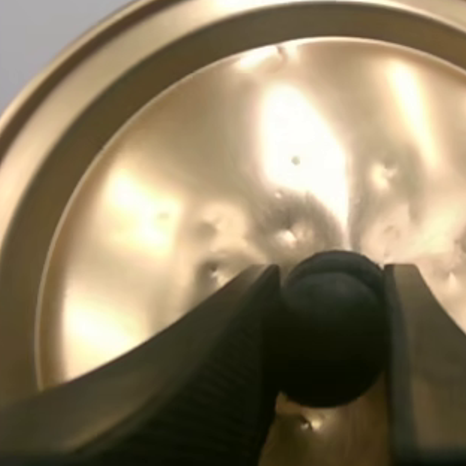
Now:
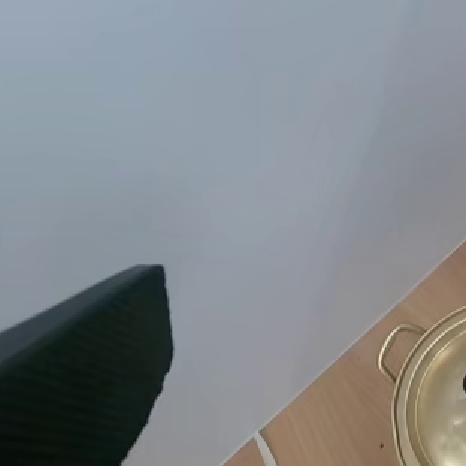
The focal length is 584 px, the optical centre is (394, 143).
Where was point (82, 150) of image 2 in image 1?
hidden
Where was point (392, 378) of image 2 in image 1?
out of view
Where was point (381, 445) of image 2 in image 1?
out of view
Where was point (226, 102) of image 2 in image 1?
hidden
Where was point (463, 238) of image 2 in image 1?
out of view
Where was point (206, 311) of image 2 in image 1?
out of view
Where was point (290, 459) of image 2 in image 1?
out of view
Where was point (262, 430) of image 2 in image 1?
out of view
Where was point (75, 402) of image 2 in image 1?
on the gripper
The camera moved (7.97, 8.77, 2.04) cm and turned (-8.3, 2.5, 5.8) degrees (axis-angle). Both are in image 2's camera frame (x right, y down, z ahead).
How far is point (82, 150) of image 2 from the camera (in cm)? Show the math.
In image 1: hidden, so can't triangulate
Depth ≈ 42.0 cm
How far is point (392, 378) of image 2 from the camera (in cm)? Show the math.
In image 1: out of view, so can't triangulate
Depth ≈ 57.7 cm
